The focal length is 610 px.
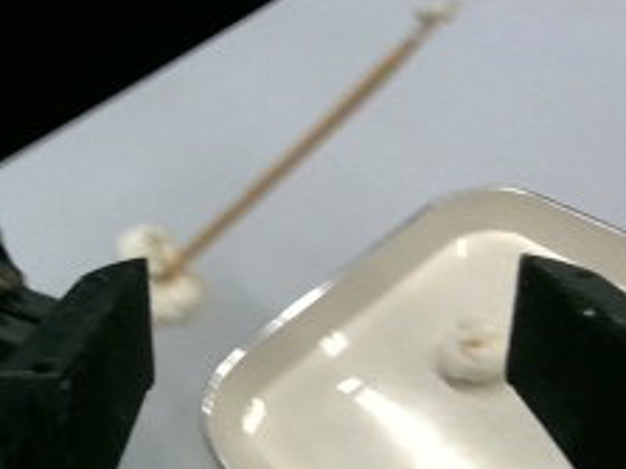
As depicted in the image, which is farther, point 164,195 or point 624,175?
point 164,195

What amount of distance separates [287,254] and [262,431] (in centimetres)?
9.3

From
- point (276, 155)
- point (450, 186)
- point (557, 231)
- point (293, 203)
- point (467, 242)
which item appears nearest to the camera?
point (557, 231)

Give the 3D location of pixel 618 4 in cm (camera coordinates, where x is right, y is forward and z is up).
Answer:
(16.9, 35.0, 12.7)

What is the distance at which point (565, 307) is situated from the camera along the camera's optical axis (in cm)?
8.7

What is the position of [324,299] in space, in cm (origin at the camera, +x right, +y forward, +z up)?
(0.4, 23.3, -2.5)

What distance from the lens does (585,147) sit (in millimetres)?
273

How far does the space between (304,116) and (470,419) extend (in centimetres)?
23.0

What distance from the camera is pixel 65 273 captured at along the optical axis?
1.093 ft

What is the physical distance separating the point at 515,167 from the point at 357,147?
86 mm

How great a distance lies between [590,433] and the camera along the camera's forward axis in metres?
0.083

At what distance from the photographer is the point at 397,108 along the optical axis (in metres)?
0.348

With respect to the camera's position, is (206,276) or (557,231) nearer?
(557,231)

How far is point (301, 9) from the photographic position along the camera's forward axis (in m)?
0.510

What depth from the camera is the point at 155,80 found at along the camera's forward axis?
0.503 m

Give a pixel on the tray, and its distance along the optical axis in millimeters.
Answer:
[276, 355], 227 millimeters

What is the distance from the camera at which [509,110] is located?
12.25 inches

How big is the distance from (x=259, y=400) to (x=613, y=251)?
0.439ft
